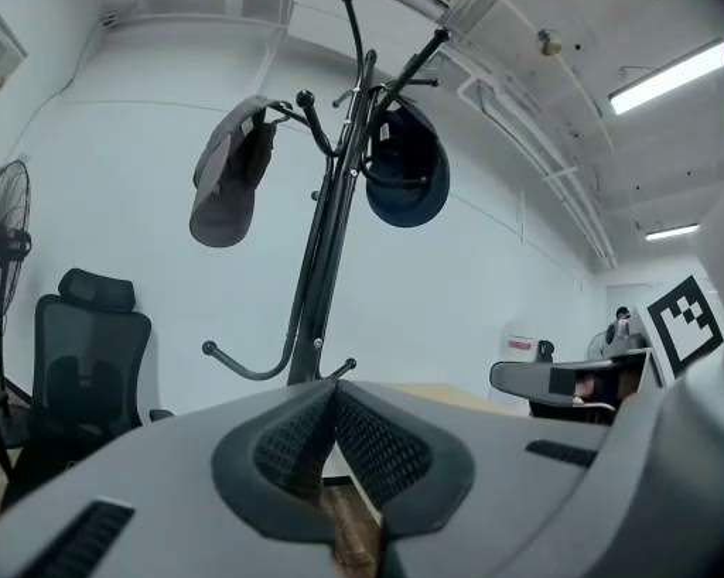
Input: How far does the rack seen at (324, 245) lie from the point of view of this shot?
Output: 28.5 centimetres
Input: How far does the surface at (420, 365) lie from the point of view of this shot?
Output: 140.8 centimetres
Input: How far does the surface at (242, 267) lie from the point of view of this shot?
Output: 97.5 centimetres
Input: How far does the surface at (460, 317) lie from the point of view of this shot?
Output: 155.0 centimetres
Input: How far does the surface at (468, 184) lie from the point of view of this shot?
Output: 165.1 centimetres
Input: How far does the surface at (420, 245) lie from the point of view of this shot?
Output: 141.6 centimetres
